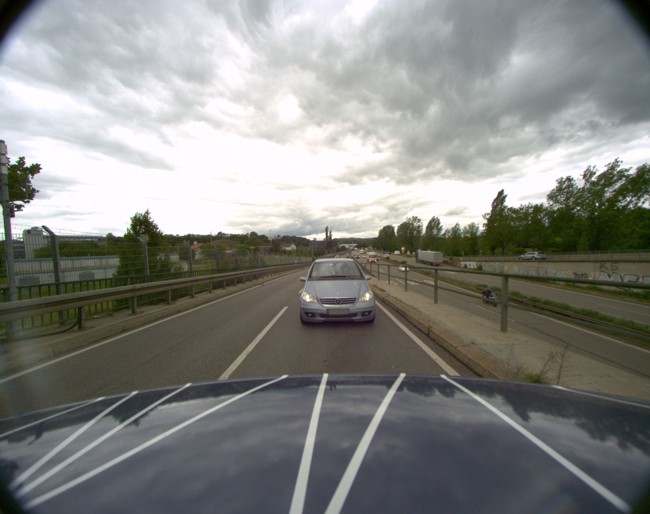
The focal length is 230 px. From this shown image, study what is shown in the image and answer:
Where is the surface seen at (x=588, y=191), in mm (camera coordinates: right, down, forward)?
(49571, -12733, 43112)

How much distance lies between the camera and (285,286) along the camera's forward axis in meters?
14.3

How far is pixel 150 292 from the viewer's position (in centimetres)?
674

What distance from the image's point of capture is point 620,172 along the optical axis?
39.8m

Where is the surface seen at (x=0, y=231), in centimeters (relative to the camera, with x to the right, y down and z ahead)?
(-640, -55, 448)

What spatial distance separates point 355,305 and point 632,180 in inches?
2390

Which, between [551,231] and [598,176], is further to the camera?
[551,231]

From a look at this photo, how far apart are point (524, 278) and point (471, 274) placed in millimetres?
8598

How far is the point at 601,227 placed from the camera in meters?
42.5

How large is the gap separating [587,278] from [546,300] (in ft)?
57.8

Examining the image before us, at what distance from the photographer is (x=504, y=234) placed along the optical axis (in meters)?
53.5

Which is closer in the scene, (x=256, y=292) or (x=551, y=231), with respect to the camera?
(x=256, y=292)

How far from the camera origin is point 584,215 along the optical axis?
47.7 m

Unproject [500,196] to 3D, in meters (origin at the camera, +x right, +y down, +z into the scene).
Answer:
(50.14, -17.97, 65.56)

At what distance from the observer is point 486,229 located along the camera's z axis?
60701mm

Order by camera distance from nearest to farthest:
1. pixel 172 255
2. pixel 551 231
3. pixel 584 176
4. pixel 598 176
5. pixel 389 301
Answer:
pixel 389 301, pixel 172 255, pixel 598 176, pixel 584 176, pixel 551 231

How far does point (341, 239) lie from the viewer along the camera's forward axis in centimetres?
6925

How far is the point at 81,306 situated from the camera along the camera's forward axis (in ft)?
15.9

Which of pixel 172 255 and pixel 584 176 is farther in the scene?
pixel 584 176

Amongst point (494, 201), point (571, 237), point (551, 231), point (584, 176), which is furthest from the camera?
point (494, 201)

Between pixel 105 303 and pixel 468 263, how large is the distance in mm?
67345

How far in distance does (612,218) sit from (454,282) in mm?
33839

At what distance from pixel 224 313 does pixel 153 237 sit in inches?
268
